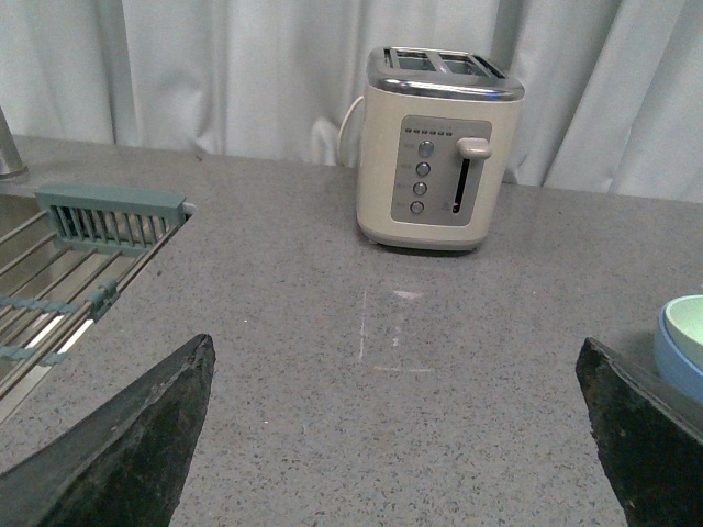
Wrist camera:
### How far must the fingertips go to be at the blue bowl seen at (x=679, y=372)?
310mm

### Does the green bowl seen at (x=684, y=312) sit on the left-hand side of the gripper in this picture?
no

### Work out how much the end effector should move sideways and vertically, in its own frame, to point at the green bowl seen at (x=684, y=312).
right by 274mm; down by 149mm

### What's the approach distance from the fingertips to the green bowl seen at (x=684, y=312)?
222mm

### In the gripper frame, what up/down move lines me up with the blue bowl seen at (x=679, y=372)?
down by 151mm

